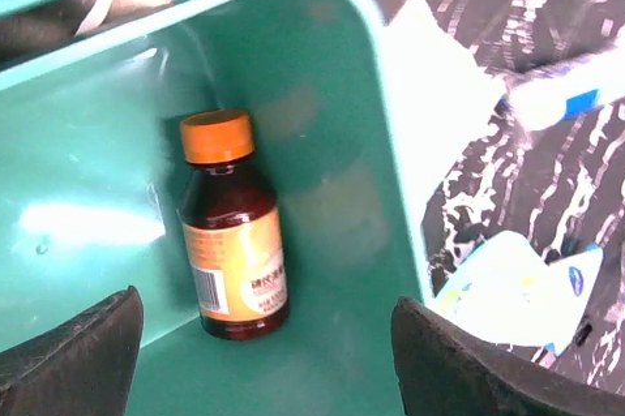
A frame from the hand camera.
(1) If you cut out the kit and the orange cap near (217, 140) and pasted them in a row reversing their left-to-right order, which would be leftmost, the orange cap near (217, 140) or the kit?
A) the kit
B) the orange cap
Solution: B) the orange cap
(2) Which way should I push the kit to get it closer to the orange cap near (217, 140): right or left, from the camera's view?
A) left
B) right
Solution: B) right
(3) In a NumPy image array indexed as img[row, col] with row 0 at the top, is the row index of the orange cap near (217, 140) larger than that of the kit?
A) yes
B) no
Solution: B) no
